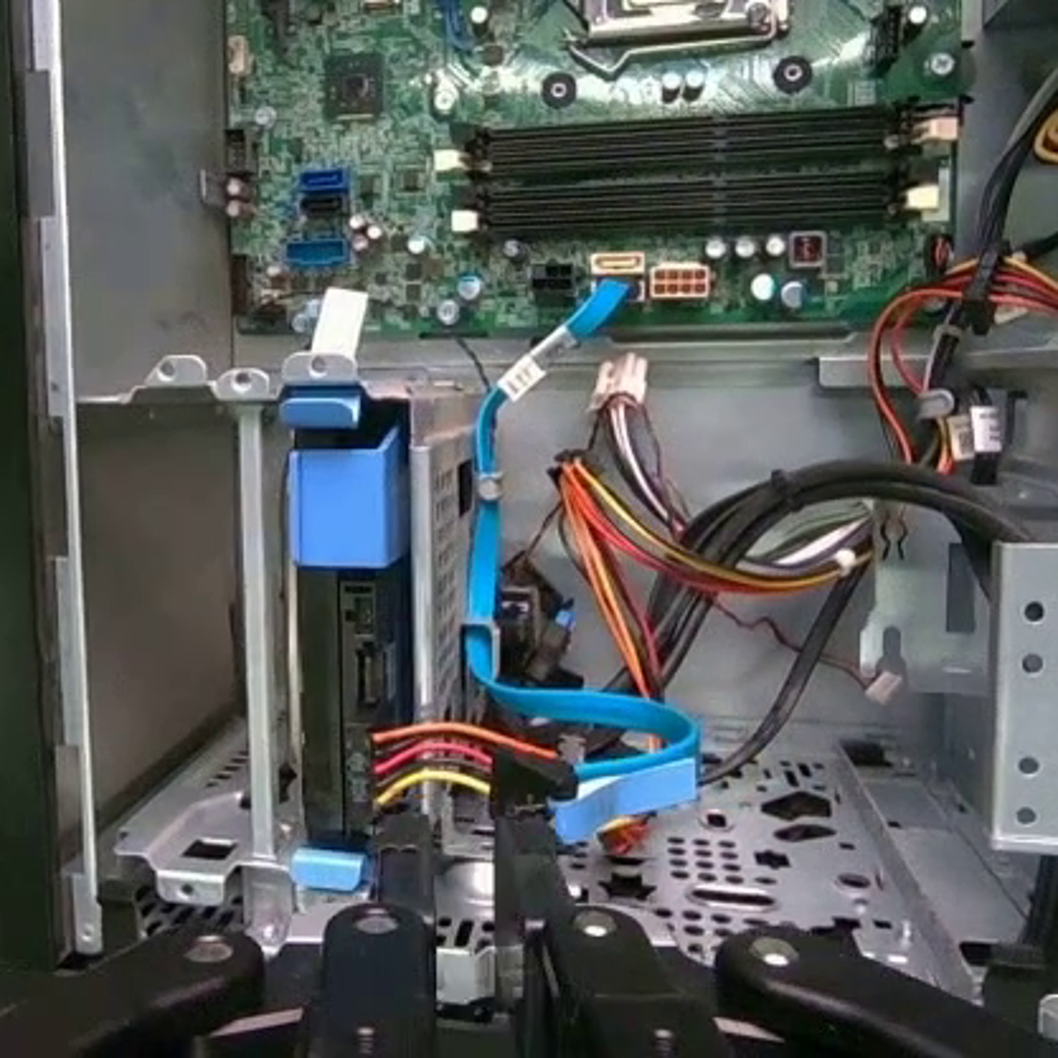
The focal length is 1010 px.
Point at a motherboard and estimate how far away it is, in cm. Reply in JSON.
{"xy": [536, 69], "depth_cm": 34.4}
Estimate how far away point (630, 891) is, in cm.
26.6
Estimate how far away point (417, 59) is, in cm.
35.3
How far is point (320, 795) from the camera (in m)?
0.24
